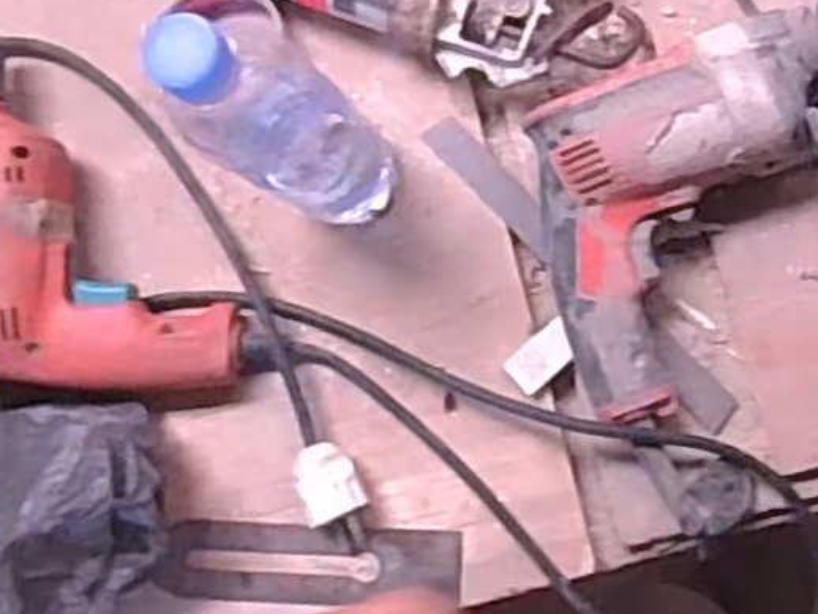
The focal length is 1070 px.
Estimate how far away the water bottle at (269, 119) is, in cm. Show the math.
Edges: (171, 10), (362, 226)
Actual size ≈ 14.6 cm
Size in the image = √((362 − 171)² + (226 − 10)²) = 288 px
Distance from the camera = focal length × actual size ÷ size in the image = 1070 × 14.6 ÷ 288 = 54.2 cm
